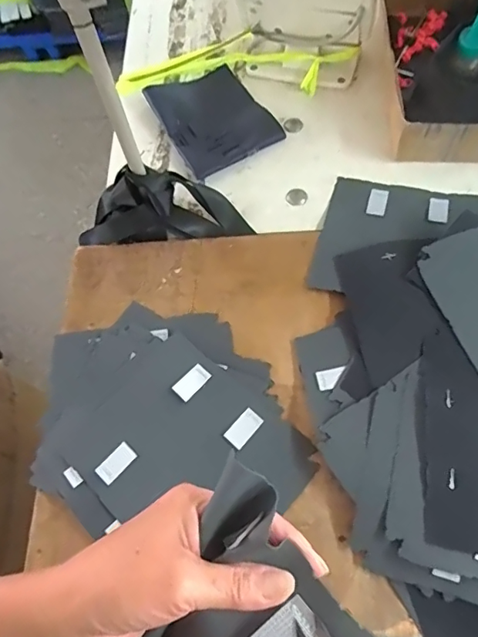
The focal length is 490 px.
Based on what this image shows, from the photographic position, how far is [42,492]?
0.479 metres

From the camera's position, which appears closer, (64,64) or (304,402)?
(304,402)

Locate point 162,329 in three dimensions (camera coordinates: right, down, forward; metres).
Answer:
(-0.082, 0.012, 0.521)

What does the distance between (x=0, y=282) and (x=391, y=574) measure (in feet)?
5.120

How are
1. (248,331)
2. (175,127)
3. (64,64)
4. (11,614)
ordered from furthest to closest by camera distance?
1. (64,64)
2. (175,127)
3. (248,331)
4. (11,614)

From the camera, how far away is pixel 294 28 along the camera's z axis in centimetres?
64.2

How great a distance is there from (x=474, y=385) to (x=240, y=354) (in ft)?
0.724

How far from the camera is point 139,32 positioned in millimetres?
745

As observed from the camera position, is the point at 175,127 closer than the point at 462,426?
No

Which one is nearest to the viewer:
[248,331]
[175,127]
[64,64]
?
[248,331]

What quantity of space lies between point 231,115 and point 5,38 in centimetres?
169.2

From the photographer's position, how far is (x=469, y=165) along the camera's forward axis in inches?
23.08

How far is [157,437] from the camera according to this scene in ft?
1.541

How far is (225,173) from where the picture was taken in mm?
618

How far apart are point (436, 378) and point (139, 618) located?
0.329 m

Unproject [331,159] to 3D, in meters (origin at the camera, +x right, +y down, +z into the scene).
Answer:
(0.115, -0.199, 0.611)

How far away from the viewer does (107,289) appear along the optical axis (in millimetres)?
565

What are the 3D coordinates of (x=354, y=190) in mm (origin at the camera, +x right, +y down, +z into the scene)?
(139, -154, 591)

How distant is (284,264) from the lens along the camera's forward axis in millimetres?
542

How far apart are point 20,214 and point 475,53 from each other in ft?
5.147

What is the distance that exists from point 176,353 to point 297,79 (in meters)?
0.425

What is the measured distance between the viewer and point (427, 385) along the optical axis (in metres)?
0.445

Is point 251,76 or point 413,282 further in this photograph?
point 251,76
